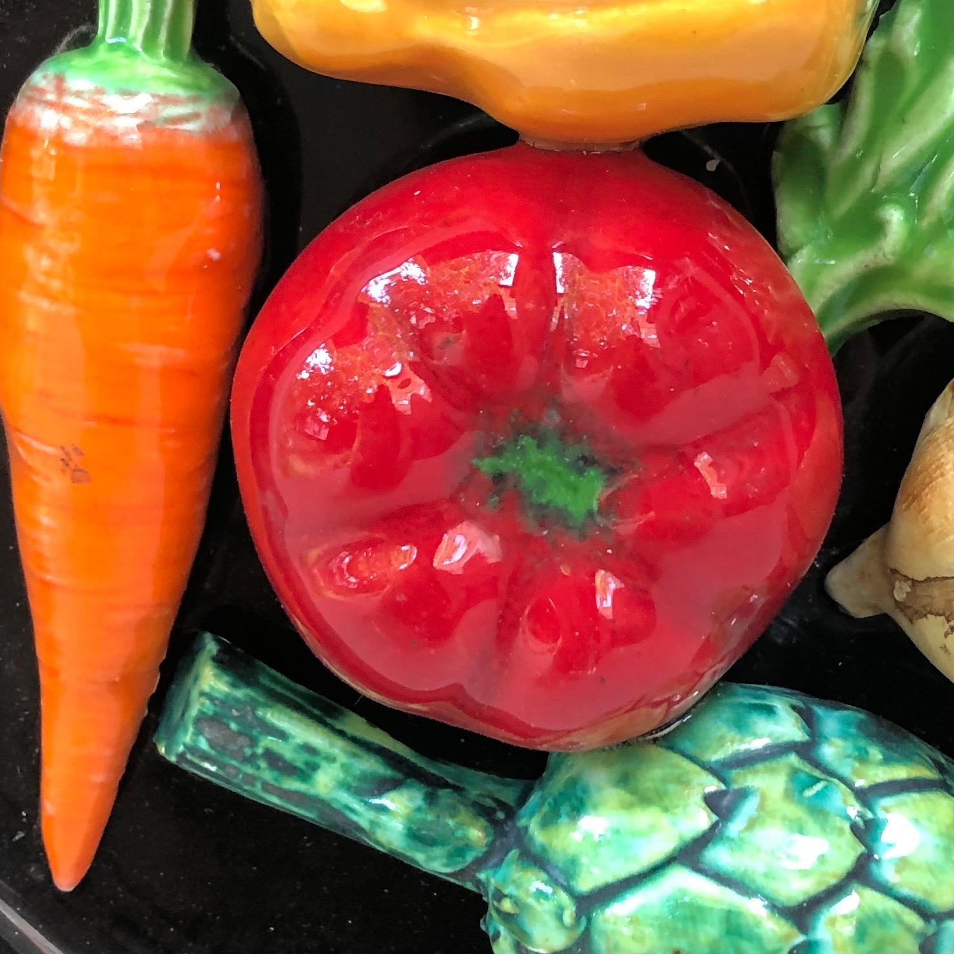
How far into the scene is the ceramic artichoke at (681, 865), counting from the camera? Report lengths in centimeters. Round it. Its depth is about 17 cm.
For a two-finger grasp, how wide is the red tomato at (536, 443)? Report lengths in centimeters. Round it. About 6 cm.
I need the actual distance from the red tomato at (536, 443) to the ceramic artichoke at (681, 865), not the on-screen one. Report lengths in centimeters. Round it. Close to 5 cm.
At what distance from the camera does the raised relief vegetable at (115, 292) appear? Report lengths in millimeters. Approximately 182 mm.
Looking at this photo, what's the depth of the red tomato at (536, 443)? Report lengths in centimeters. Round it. Maybe 17 cm.
